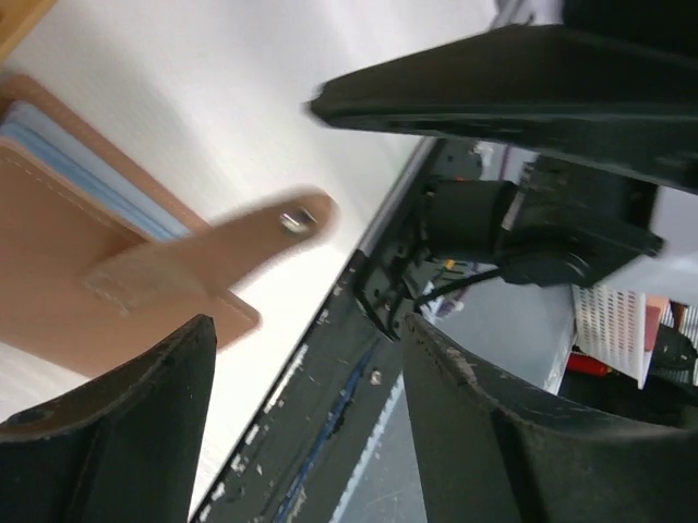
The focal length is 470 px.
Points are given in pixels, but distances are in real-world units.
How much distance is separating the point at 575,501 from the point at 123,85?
20.2cm

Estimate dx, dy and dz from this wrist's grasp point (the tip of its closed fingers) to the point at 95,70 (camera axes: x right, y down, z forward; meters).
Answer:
(-0.085, -0.094, 0.027)

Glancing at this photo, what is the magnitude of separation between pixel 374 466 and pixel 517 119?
1.084 feet

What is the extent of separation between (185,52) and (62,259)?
0.118 m

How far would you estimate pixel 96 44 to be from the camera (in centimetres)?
17.5

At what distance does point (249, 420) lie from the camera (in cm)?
26.3

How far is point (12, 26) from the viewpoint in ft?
0.445

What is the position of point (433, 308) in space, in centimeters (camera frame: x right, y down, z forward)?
(7.2, 4.1, 41.8)

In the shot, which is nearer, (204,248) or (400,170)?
(204,248)

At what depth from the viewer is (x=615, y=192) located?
284 millimetres

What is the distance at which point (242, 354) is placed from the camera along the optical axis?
25.3 cm

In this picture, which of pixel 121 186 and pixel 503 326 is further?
pixel 503 326

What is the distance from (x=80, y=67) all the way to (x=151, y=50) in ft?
0.105

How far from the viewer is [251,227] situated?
13.0 cm

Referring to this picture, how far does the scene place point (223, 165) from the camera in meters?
0.229

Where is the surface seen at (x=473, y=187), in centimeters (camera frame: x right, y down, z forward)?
(8.9, -5.3, 34.6)

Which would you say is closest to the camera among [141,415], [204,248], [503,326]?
[141,415]

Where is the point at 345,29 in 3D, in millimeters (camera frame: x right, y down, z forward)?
(-3, -142, 289)

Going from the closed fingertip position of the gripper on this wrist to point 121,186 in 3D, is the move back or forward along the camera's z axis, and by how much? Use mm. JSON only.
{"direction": "forward", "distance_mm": 30}

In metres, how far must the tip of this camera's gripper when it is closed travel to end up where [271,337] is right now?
0.127

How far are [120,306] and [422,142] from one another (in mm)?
283

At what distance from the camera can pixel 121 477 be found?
2.83 inches

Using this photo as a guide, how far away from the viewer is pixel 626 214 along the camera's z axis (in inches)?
11.10

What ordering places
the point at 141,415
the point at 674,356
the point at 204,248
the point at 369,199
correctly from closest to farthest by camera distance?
1. the point at 141,415
2. the point at 204,248
3. the point at 369,199
4. the point at 674,356

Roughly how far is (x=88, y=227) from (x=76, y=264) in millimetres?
16

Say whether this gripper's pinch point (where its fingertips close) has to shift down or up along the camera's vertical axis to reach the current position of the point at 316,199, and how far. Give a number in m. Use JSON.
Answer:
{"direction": "up", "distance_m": 0.036}
